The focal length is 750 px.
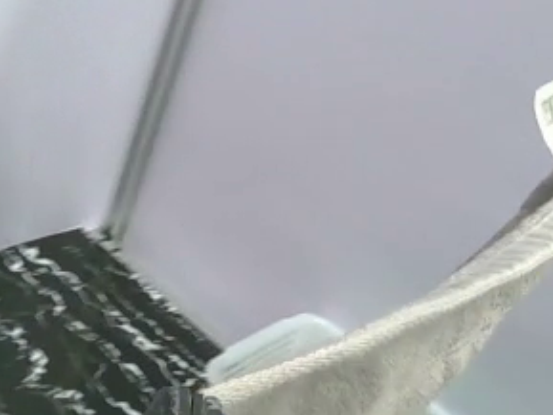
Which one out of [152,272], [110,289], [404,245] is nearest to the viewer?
[404,245]

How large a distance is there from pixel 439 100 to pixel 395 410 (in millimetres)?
767

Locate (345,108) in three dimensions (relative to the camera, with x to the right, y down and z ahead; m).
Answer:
(0.085, -0.123, 0.987)

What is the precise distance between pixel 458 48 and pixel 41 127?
1.739 ft

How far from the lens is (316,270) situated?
41.47 inches

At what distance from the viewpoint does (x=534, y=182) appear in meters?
0.878

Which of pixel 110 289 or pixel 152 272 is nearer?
pixel 110 289

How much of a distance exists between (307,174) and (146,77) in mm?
284

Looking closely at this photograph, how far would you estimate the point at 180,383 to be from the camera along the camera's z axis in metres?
0.971

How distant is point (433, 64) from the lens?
3.007ft

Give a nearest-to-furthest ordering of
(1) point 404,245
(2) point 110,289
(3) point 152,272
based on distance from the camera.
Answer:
(1) point 404,245
(2) point 110,289
(3) point 152,272

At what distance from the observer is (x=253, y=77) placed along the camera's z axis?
1049 mm

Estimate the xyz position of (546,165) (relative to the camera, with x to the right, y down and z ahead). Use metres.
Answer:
(0.295, -0.043, 0.867)

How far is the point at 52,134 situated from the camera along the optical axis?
101.9 centimetres

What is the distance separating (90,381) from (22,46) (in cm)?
41.6

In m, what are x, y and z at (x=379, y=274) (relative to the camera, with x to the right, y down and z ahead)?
(0.135, 0.090, 1.001)

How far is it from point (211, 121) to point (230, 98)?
0.156 feet

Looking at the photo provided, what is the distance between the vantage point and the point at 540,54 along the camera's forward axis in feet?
2.800

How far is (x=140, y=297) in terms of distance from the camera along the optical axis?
109.4 centimetres

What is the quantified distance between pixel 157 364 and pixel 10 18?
469 mm

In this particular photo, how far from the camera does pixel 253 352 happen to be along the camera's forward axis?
931mm
